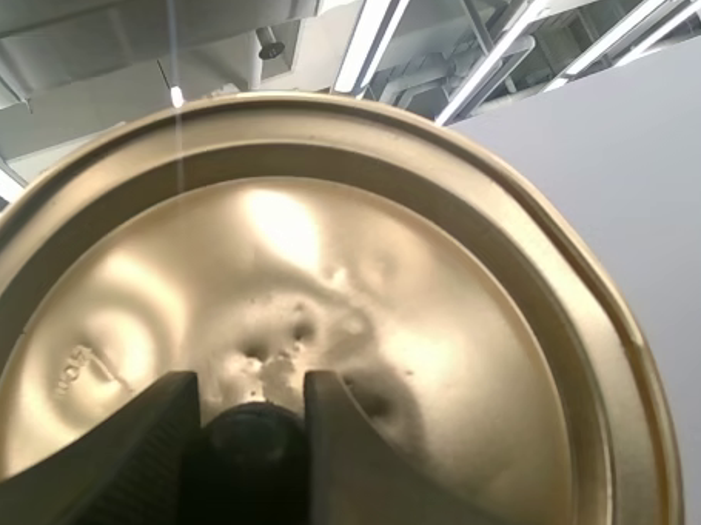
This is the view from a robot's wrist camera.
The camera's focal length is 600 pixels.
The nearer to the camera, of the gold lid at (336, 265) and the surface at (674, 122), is the gold lid at (336, 265).
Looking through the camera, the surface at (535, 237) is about 0.137 meters away.
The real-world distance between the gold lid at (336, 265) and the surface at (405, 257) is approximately 0.016 meters.
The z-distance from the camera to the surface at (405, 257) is 0.144 meters.
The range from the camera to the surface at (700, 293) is 0.567 meters.
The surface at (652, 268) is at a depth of 0.574 meters.
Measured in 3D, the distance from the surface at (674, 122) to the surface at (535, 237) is 0.585 meters.
